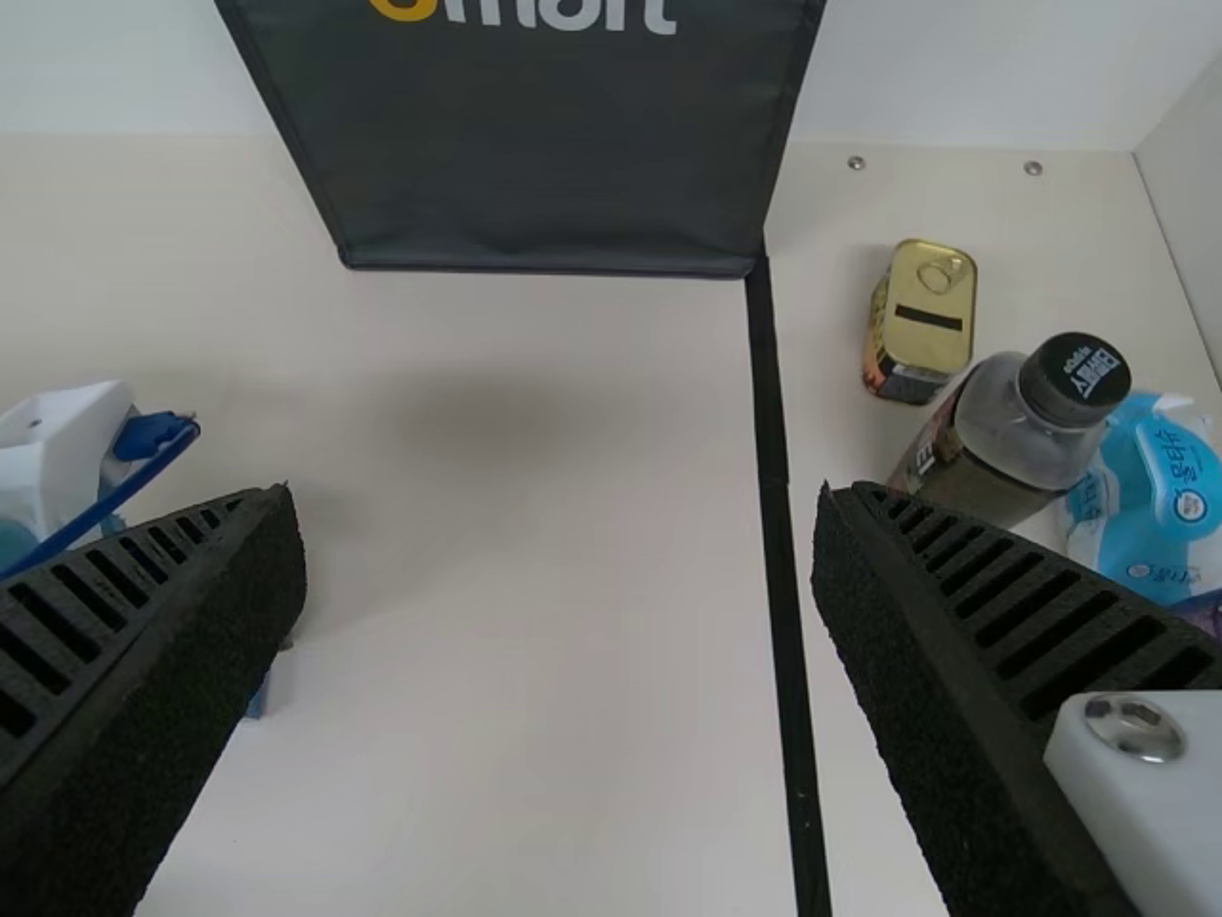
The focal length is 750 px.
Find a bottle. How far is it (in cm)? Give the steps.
Position in the image: (1007, 444)
Edges: (962, 385), (1079, 476)
Apparent span = √((1079 - 962)² + (476 - 385)²) = 148 px
Physical span ≈ 6.7 cm
Depth = focal length × physical span / apparent span = 750 × 6.7 / 148 = 34.0 cm
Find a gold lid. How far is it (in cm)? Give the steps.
Position in the image: (930, 297)
Edges: (888, 300), (973, 312)
Apparent span = √((973 - 888)² + (312 - 300)²) = 86 px
Physical span ≈ 5.5 cm
Depth = focal length × physical span / apparent span = 750 × 5.5 / 86 = 48.0 cm
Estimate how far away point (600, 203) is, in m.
0.49
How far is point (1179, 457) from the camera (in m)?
0.42
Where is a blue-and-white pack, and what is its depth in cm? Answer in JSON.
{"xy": [1142, 514], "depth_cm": 41.3}
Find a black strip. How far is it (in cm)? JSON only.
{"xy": [808, 851], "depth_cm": 38.9}
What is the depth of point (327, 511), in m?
0.47
